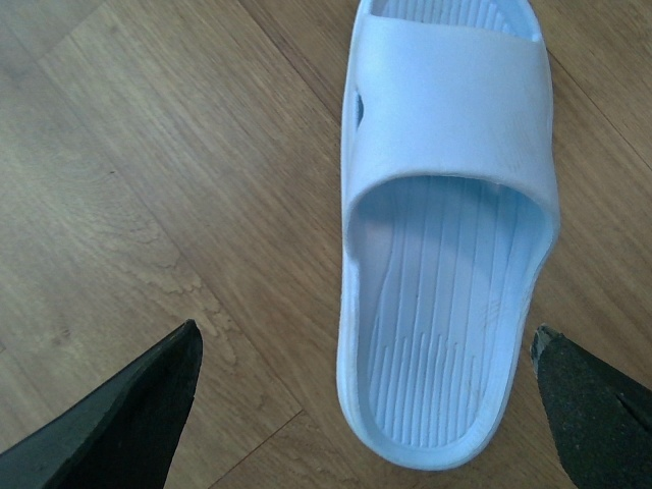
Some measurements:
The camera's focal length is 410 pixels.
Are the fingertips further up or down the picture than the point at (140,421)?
up
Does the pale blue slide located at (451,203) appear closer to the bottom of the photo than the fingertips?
no
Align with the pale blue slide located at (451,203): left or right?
right
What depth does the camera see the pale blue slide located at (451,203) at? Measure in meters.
0.198
